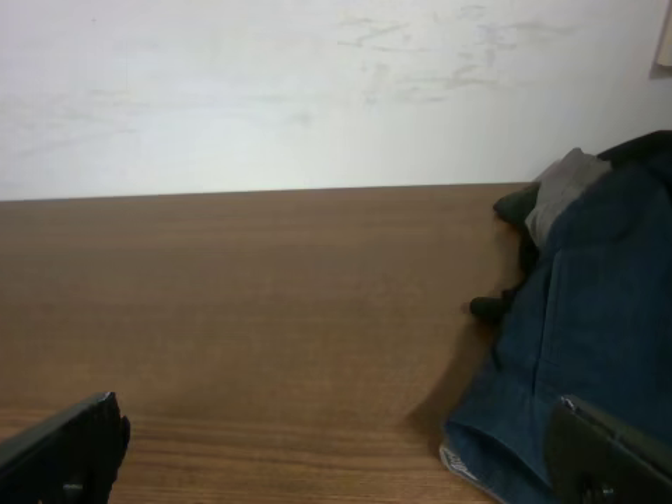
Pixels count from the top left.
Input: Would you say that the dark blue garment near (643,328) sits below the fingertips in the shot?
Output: No
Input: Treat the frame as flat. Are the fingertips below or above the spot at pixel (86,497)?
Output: Above
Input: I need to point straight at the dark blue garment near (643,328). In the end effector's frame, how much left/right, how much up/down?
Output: Right 7.6 inches, then down 3.6 inches
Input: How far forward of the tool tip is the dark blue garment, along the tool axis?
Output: 6.6 inches
